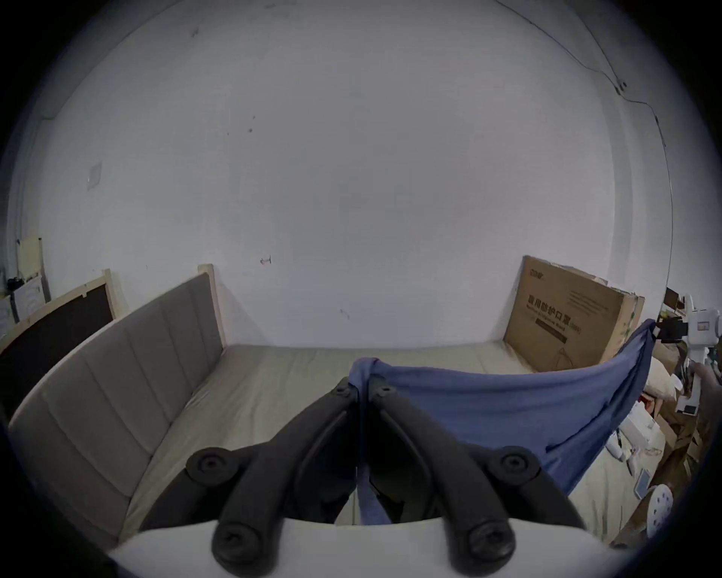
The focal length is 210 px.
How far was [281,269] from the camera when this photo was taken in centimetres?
84.3

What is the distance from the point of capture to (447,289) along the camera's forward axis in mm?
934

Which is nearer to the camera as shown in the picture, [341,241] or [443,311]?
[341,241]

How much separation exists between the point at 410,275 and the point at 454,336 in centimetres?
42.7

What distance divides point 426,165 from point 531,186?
24.28 inches

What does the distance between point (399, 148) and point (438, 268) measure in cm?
53.2

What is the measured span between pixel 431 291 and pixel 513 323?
1.907 ft

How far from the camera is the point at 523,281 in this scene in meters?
0.944

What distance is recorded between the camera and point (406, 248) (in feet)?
2.819

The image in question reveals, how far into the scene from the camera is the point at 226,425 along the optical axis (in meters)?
0.480

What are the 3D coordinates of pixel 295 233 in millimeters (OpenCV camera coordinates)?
(-263, -222, 803)

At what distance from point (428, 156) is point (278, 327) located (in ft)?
3.226

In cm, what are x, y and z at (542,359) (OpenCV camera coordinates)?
(87.7, 33.8, 75.3)

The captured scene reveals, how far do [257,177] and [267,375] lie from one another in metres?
0.780

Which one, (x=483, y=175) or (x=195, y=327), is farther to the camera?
(x=483, y=175)

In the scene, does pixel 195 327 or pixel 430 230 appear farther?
pixel 430 230

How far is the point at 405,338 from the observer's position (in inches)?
39.03

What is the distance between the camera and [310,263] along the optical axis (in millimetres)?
847

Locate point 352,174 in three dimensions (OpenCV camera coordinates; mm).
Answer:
(-34, -443, 746)

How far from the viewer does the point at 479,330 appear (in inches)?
40.52

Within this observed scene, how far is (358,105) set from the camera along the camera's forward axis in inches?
25.42
